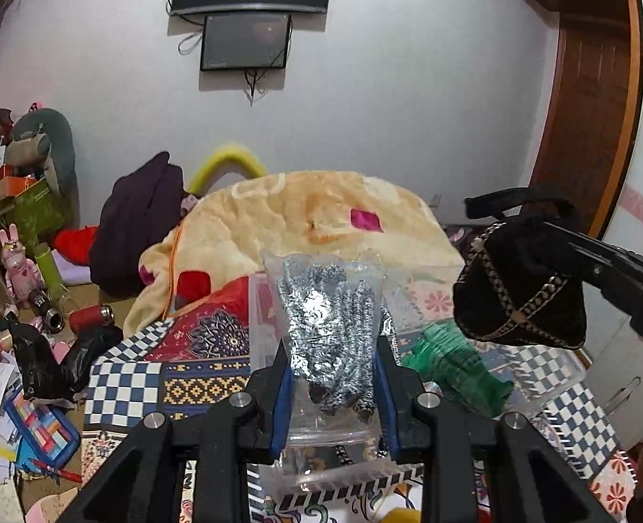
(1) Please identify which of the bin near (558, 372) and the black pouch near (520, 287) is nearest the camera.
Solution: The black pouch.
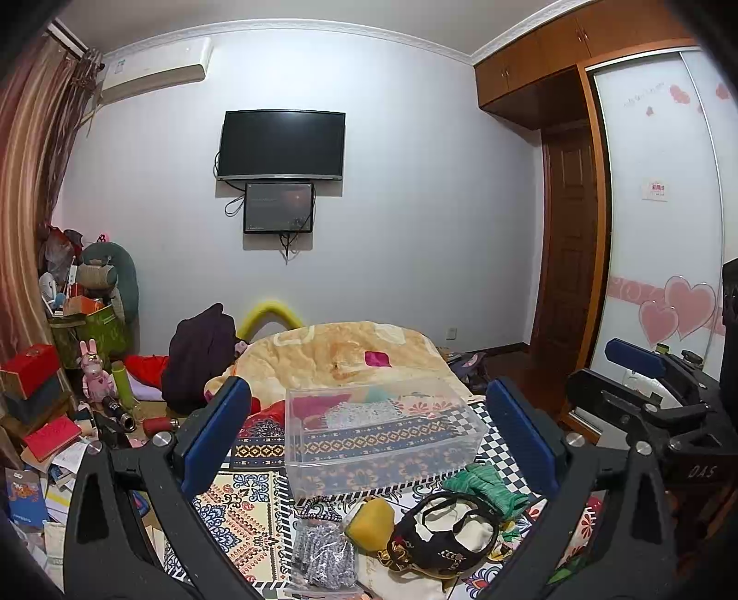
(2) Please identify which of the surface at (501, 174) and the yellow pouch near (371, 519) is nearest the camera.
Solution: The yellow pouch near (371, 519).
